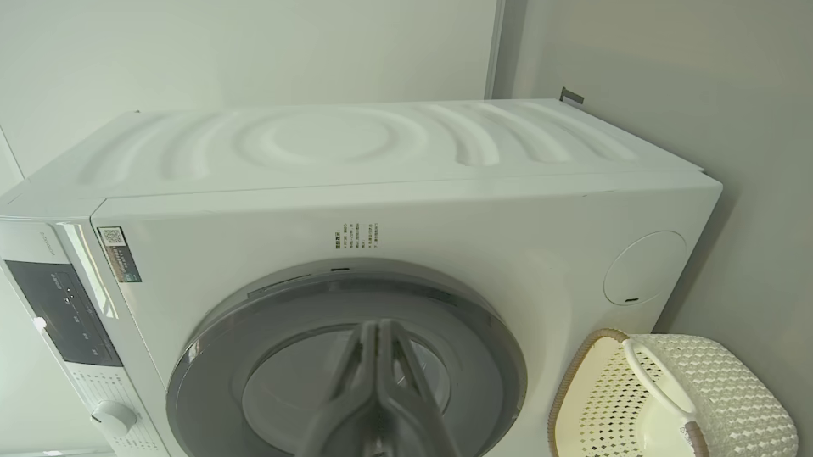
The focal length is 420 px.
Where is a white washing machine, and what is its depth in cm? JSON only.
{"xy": [231, 231], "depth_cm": 41.3}
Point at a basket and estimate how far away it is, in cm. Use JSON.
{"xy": [668, 449], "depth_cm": 60.1}
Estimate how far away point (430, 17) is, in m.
0.897
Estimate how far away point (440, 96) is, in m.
0.983
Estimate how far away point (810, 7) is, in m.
0.386
